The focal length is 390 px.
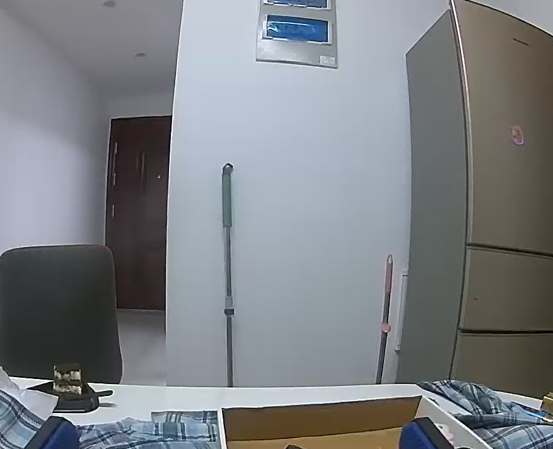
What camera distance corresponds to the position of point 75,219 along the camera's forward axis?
3.252 metres

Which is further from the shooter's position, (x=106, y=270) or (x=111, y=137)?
(x=111, y=137)

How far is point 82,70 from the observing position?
3.193m

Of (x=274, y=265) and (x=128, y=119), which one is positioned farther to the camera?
(x=128, y=119)

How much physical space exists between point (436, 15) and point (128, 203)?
348.4cm

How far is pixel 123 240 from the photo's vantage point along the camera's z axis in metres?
3.988

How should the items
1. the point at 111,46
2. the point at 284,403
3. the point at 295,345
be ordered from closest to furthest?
the point at 284,403, the point at 295,345, the point at 111,46

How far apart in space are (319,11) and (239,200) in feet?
3.023

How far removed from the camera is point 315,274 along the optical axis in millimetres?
1491

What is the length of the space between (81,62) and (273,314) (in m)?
2.995

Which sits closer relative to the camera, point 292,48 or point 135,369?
point 292,48

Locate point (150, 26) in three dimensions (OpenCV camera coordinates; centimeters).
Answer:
(-88.0, -154.3, 254.5)

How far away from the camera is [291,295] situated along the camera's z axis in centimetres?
148.1

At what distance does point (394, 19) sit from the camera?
1539mm

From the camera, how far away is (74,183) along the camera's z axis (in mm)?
3216

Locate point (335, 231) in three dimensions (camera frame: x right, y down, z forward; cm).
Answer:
(22.7, 2.4, 150.1)

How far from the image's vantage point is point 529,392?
3.360 feet

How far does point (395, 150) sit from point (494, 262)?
2.166 ft

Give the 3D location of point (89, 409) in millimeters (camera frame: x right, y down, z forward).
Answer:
(-229, 219, 394)

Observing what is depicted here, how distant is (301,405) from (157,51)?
330.8 cm

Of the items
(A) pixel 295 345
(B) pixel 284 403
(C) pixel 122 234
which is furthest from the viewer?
(C) pixel 122 234

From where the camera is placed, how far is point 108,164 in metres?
4.030

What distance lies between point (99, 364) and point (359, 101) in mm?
1368
